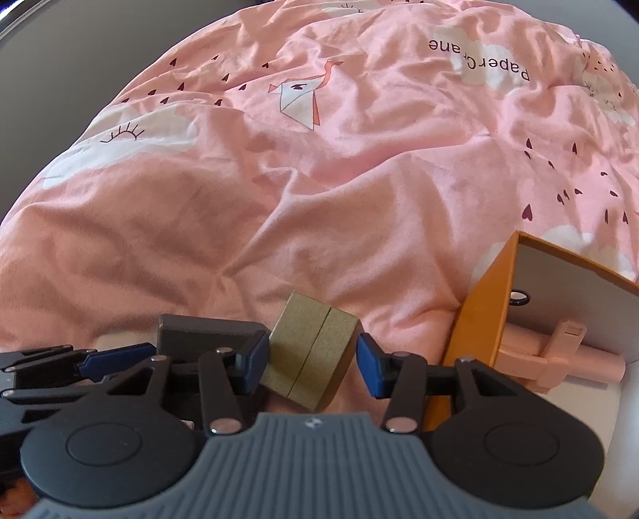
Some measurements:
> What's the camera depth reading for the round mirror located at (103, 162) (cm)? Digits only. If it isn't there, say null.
null
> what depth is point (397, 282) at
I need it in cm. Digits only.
21.0
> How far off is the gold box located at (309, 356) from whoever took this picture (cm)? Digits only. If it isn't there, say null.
12.9
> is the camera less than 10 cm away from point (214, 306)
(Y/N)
N
